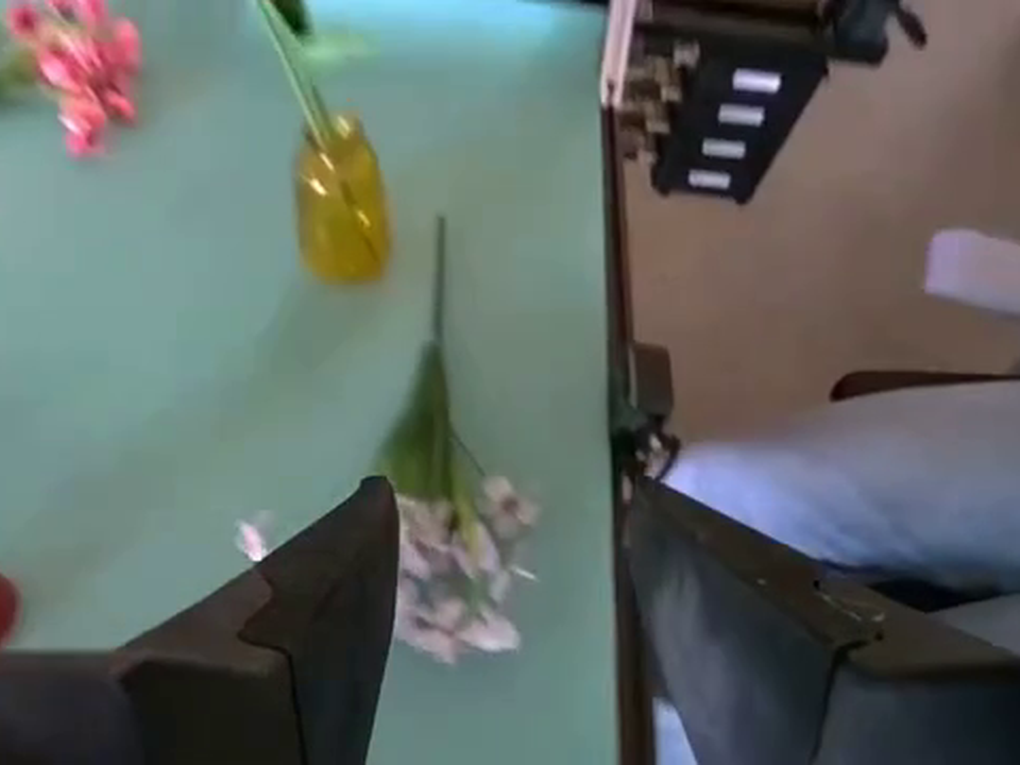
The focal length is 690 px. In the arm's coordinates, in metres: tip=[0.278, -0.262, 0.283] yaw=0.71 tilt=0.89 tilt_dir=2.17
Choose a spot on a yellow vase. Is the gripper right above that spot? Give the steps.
Yellow vase: at (343, 200)
Going straight down, the gripper lands at: (405, 707)
Offset right in the picture: about -0.054 m
Offset up in the picture: about 0.282 m
Picture right, in the arm's axes = (cos(yaw), sin(yaw)) = (cos(0.71), sin(0.71)) = (0.758, 0.652)
Picture up, in the arm's axes = (-sin(yaw), cos(yaw)) = (-0.652, 0.758)
Move = offset right * picture right + offset up * picture up = -0.054 * (0.758, 0.652) + 0.282 * (-0.652, 0.758) = (-0.225, 0.179) m
Goal = tip + move = (0.278, -0.262) + (-0.225, 0.179) = (0.053, -0.083) m
Distance to move = sqrt((-0.225)^2 + 0.179^2) = 0.288 m
Lined up (within 0.02 m)? 0.288 >= 0.02, so no
